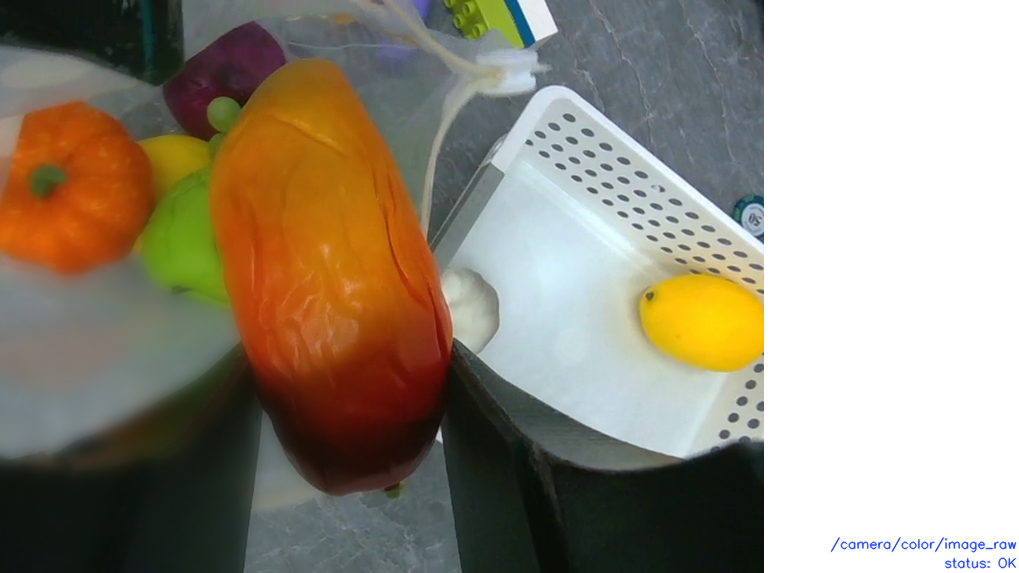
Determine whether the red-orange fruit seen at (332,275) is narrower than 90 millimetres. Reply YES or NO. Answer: YES
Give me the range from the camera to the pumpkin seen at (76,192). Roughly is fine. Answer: 227 millimetres
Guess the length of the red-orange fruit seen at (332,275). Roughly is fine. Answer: 106 millimetres
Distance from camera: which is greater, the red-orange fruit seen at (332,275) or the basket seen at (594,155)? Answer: the basket
